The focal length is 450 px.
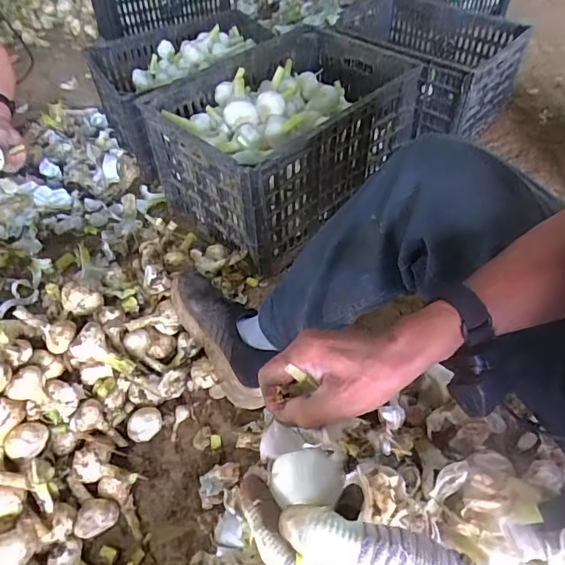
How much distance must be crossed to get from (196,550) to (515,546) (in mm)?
394

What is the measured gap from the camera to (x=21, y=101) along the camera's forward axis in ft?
4.18

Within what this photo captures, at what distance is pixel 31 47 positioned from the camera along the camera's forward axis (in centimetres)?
154.0

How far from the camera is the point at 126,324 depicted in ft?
2.35

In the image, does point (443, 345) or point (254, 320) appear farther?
point (254, 320)

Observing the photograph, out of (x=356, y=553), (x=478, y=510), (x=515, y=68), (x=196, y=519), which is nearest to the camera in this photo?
(x=356, y=553)

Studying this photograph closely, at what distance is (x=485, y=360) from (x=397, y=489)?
1.062ft

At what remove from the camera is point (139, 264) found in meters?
0.83

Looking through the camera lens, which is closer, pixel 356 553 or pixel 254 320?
pixel 356 553

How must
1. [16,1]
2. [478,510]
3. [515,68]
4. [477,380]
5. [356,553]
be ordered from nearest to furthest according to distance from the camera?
[356,553] < [477,380] < [478,510] < [515,68] < [16,1]

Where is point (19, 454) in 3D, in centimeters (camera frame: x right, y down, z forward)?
(-34.2, 22.4, 58.0)

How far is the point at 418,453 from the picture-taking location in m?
0.64

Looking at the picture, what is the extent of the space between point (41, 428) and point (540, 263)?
63.1cm

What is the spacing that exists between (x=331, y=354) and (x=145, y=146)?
2.741 ft

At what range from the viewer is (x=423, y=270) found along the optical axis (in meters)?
0.47

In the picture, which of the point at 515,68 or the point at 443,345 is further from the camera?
the point at 515,68

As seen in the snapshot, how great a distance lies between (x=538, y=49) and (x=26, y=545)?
1853 millimetres

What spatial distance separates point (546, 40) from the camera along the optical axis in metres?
1.54

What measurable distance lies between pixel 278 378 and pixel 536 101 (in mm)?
1322

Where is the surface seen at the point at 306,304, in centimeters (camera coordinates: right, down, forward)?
(3.2, 3.0, 61.3)

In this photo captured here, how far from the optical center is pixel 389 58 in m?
0.98

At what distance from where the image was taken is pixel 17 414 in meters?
0.58

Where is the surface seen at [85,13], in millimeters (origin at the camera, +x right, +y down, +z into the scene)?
(-692, -945, 1566)
